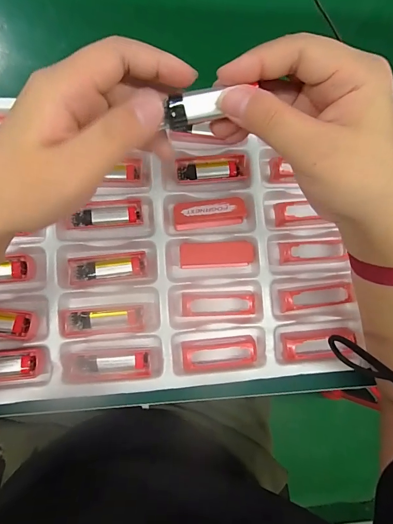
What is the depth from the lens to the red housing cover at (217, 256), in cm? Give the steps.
Edges: (179, 256), (255, 253)
Real size parallel to the image plane ~ 8.6 cm
Size in pixels = sqrt((255 - 179)**2 + (256 - 253)**2) = 76 px
Focal length ~ 330 px
Depth = focal length * real size / size in pixels = 330 * 8.6 / 76 = 37.3 cm
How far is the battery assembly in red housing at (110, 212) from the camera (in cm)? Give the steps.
Edges: (70, 218), (142, 213)
Real size parallel to the image plane ~ 7.7 cm
Size in pixels = sqrt((142 - 70)**2 + (218 - 213)**2) = 72 px
Depth = focal length * real size / size in pixels = 330 * 7.7 / 72 = 35.3 cm
